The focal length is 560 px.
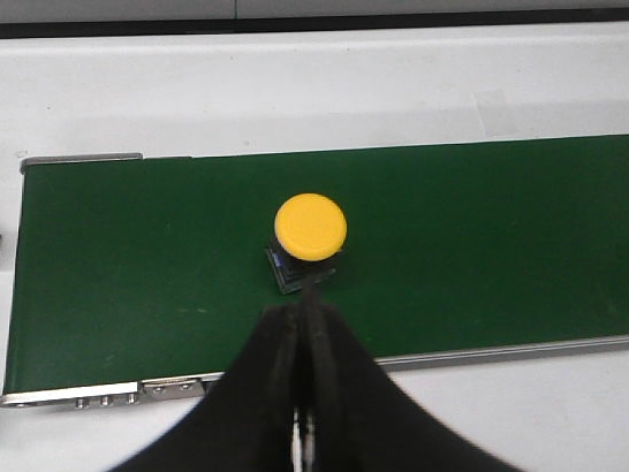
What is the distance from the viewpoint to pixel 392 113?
1.647 feet

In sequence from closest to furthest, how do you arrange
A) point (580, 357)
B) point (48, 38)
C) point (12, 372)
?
point (12, 372) → point (580, 357) → point (48, 38)

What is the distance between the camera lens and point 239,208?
37.8cm

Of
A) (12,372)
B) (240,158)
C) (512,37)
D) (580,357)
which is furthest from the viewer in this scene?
(512,37)

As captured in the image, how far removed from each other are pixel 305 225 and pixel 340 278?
0.064 m

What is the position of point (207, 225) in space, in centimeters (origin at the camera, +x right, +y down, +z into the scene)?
(-7.1, -0.7, 37.1)

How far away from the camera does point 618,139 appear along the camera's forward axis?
1.423ft

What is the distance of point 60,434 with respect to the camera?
1.235 ft

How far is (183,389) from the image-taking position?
340 millimetres

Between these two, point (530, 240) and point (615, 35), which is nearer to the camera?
point (530, 240)

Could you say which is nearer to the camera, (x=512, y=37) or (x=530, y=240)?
(x=530, y=240)

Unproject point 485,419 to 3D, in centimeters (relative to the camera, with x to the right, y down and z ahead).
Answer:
(12.1, 13.0, 41.4)

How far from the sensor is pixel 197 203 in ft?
1.234

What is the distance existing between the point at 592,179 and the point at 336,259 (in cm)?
20.2

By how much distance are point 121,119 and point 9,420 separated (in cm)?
24.1

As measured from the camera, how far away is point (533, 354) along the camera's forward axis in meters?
0.433

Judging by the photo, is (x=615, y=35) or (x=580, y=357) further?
(x=615, y=35)

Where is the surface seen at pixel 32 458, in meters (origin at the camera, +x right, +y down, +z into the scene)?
(-0.183, 0.144, 0.369)

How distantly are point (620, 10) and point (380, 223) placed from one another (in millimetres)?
396

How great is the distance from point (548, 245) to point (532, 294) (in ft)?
0.127

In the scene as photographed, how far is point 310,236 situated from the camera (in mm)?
315

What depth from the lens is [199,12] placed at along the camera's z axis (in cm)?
49.4

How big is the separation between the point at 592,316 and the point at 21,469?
38.2 centimetres
